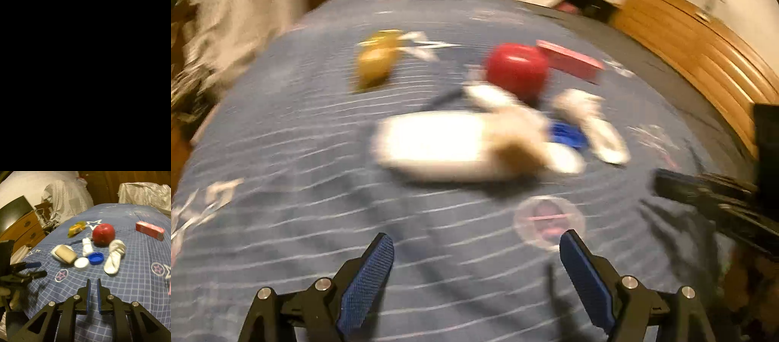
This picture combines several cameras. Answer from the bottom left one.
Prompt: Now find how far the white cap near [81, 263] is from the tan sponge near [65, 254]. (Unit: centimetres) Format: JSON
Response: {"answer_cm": 4.7}

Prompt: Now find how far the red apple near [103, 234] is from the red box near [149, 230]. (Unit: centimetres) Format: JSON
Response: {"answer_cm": 19.1}

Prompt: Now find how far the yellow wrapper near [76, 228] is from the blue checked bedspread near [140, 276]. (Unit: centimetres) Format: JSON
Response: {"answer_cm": 31.2}

